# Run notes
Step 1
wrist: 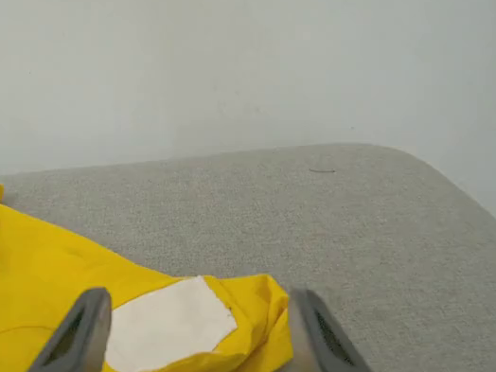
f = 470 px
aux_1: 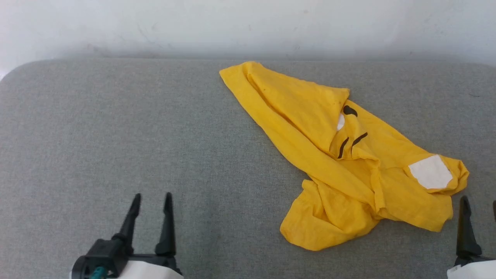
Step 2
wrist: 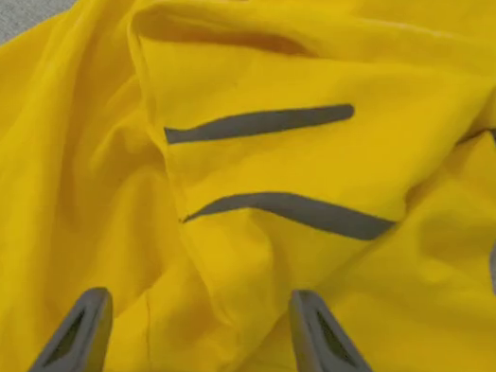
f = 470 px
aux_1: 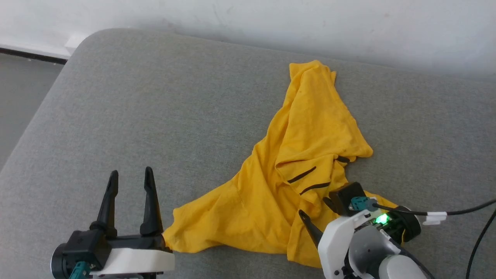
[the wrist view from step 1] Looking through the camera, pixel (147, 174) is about 0.397 metres away.
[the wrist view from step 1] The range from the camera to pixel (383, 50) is 0.545 metres.
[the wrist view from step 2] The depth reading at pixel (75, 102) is 0.143 metres.
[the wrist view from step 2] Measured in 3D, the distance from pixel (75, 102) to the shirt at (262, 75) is 0.058 metres.
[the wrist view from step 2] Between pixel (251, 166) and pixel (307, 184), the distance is 0.015 metres.
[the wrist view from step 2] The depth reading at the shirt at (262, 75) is 0.134 metres.
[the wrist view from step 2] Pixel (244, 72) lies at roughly 0.135 metres from the camera.
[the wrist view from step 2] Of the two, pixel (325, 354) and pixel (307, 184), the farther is pixel (307, 184).
